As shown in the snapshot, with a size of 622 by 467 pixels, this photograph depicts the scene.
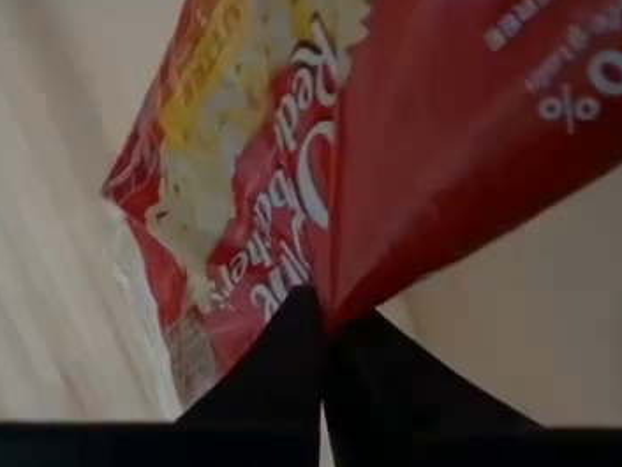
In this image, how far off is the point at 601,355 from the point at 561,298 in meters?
0.022

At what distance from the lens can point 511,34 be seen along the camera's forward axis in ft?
0.233

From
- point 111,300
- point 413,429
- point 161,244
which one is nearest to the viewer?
point 413,429

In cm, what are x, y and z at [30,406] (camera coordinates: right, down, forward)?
(-17.6, 10.8, 34.8)

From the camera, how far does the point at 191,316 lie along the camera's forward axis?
0.438 ft

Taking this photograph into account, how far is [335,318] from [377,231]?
0.048 feet

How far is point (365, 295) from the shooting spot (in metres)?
0.089

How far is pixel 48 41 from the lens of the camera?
23.8cm

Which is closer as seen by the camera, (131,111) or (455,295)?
(455,295)

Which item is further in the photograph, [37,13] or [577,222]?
[37,13]

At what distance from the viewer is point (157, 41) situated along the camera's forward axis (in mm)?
214

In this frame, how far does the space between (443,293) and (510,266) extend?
2.5 centimetres

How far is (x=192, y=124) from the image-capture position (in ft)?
0.418

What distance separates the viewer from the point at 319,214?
9.9cm

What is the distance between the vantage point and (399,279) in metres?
0.087

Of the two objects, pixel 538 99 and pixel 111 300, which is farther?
pixel 111 300

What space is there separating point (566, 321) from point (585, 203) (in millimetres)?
39

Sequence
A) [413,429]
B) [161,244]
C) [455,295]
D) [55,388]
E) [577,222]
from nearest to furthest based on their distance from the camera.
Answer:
1. [413,429]
2. [161,244]
3. [577,222]
4. [455,295]
5. [55,388]

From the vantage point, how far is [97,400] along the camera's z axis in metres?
0.313

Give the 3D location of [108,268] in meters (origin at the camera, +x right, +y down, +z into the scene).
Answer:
(-0.098, 0.017, 0.271)

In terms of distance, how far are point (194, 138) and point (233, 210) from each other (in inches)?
0.81

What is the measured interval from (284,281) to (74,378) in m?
0.252

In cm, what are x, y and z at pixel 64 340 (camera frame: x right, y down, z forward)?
(-13.6, 5.9, 30.7)
